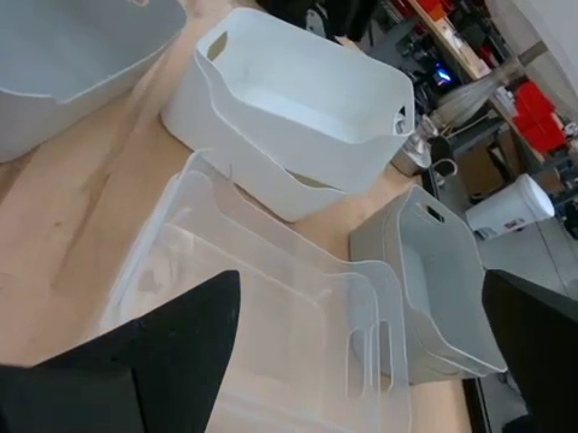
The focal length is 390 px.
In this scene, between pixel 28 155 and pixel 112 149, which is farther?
pixel 112 149

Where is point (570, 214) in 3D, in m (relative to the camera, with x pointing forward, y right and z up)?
(4.225, 3.271, 0.022)

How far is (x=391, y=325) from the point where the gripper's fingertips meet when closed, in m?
0.209

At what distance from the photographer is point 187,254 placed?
312mm

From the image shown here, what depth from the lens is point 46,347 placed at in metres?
0.233

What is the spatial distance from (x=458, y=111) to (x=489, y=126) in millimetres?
2854

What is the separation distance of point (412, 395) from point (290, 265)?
0.750 ft

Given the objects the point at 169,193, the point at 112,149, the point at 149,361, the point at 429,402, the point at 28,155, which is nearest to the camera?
the point at 149,361

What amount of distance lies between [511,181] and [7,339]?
3.704 metres

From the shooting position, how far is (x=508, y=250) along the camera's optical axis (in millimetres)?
3347

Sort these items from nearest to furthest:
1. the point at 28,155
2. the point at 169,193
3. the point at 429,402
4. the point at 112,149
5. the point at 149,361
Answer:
1. the point at 149,361
2. the point at 169,193
3. the point at 28,155
4. the point at 112,149
5. the point at 429,402

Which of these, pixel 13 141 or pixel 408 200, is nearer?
pixel 13 141

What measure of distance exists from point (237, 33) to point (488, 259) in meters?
3.140

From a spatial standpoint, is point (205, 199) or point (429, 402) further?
point (429, 402)

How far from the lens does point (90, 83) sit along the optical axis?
34.1cm

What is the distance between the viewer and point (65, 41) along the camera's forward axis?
1.134 feet

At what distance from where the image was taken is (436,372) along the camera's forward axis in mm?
383

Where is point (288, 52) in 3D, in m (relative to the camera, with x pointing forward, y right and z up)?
(0.409, 0.000, 0.172)

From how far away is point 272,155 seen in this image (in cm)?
35.9

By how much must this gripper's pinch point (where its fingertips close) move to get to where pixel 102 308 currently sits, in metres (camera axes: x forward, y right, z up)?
(0.154, -0.139, -0.040)

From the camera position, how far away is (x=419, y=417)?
40.8 cm

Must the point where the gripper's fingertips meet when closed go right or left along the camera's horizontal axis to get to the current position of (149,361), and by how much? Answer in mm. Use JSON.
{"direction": "left", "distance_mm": 43}

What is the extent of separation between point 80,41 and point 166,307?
14.10 inches

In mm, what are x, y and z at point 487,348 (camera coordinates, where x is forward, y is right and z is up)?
(398, 213, -142)

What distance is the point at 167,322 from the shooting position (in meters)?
0.074

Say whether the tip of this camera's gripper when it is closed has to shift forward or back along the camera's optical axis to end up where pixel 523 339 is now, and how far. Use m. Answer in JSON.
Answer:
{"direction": "back", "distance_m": 0.025}

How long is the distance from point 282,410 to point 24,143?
259 millimetres
